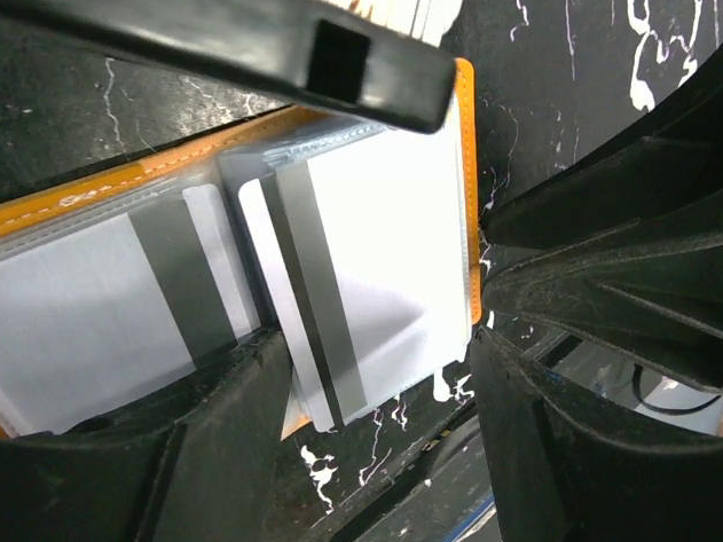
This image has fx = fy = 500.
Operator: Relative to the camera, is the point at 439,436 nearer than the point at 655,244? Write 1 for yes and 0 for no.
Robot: 0
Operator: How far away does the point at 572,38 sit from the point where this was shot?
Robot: 18.8 centimeters
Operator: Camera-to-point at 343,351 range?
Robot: 15.0 centimeters
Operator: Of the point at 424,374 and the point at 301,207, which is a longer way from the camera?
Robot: The point at 424,374
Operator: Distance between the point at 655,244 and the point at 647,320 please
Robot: 3.5 centimeters
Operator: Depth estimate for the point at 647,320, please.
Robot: 15.4 centimeters
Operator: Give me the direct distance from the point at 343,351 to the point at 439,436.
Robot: 11.5 centimeters
